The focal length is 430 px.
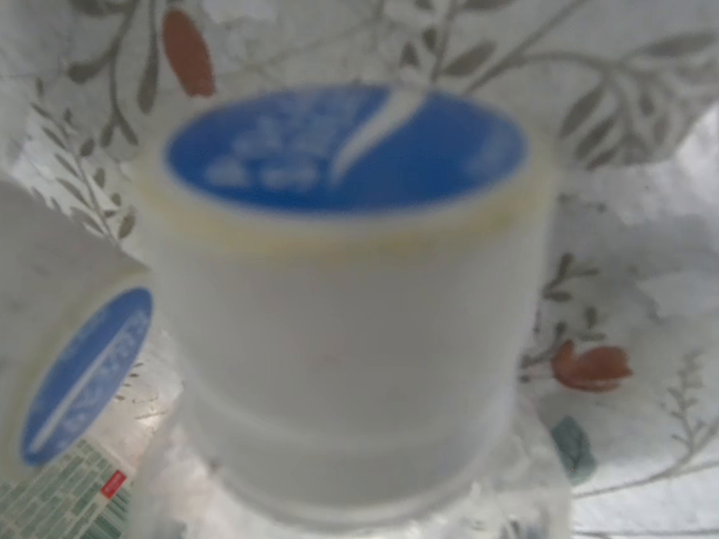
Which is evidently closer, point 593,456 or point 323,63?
point 323,63

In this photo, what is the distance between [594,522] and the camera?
0.100m

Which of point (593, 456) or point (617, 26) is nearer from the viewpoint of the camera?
point (617, 26)

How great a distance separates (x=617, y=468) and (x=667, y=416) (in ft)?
0.058

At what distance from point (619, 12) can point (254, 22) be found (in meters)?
0.043

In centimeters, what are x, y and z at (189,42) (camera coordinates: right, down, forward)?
(-2.4, -3.0, 6.2)

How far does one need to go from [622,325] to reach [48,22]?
9.9cm

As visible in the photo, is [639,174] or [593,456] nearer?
[639,174]

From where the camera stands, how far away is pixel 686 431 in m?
0.078

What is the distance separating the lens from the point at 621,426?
0.265ft

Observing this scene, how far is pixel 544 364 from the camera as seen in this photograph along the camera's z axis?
7.7cm

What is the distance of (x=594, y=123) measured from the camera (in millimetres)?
55

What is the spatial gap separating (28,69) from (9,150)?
0.020 meters

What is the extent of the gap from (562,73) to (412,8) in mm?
19

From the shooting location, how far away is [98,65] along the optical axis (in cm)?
6.7

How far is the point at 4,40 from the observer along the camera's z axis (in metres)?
0.069

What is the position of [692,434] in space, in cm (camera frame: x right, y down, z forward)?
(6.0, 2.8, 7.7)

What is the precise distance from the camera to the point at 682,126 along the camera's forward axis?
0.053 metres

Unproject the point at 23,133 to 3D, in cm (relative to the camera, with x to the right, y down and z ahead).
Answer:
(-6.2, -2.3, 7.9)

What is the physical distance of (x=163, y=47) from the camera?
0.063 m

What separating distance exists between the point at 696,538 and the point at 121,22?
5.67 inches
